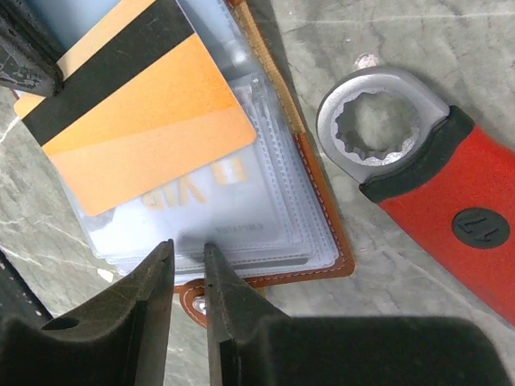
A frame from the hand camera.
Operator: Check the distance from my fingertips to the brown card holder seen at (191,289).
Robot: 1.8 centimeters
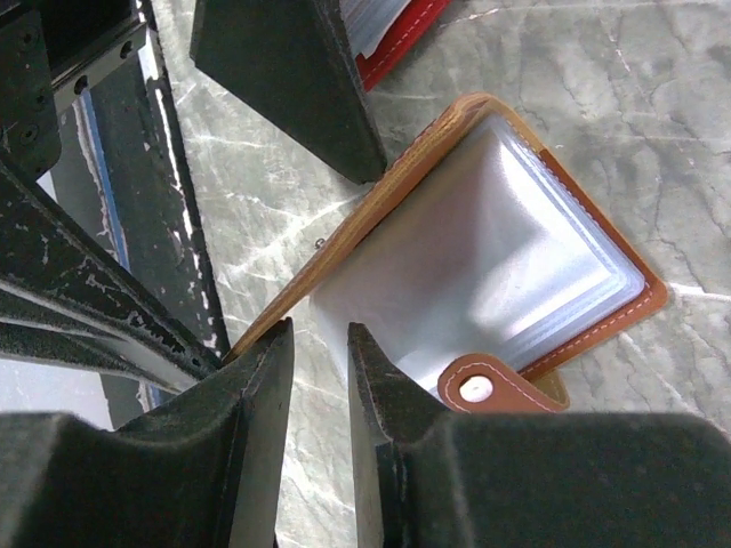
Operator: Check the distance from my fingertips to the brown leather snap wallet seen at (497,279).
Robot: 5.7 centimeters
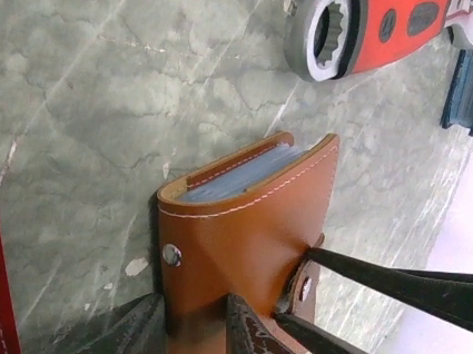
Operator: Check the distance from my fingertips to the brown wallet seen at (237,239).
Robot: 2.6 centimeters
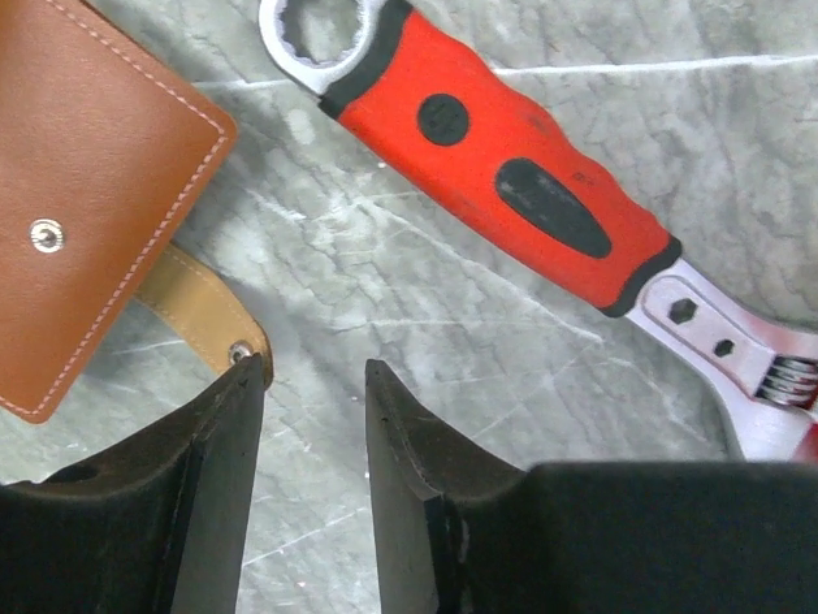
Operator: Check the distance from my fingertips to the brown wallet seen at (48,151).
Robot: 8.5 centimeters
